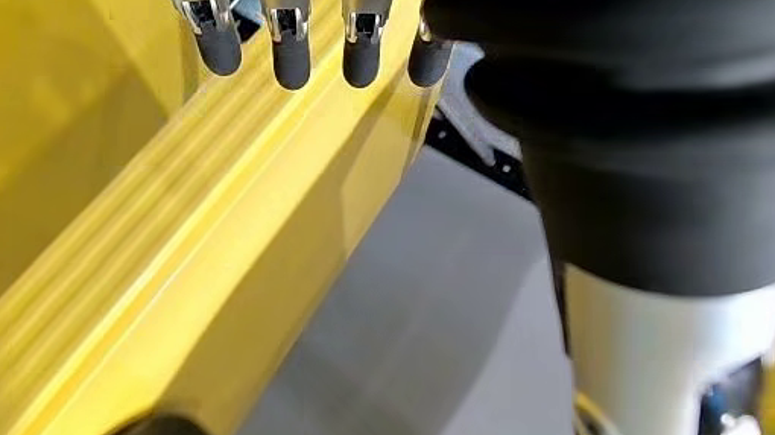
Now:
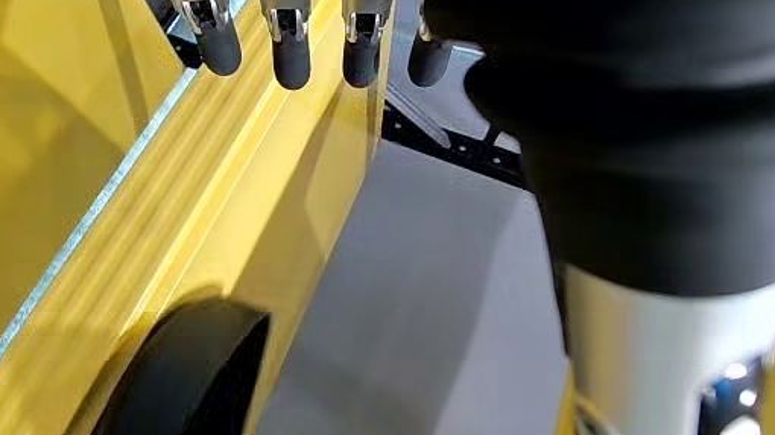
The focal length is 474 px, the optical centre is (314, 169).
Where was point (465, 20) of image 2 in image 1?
on the gripper
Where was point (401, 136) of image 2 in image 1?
[445, 146]
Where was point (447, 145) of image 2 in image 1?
[491, 162]
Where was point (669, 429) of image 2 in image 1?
on the gripper
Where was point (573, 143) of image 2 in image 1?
on the gripper
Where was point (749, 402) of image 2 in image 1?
on the gripper
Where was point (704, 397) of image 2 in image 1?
on the gripper
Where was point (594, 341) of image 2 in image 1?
on the gripper
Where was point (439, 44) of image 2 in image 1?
on the gripper
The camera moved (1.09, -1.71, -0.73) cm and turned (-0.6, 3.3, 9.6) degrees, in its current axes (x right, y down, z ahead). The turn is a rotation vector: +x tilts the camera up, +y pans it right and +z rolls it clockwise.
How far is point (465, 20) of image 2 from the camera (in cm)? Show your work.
Same point in image 1: it moves with the camera, so can't triangulate
Depth by eye: about 6.1 cm
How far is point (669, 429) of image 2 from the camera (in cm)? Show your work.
Same point in image 1: it moves with the camera, so can't triangulate
Depth by eye: about 6.6 cm
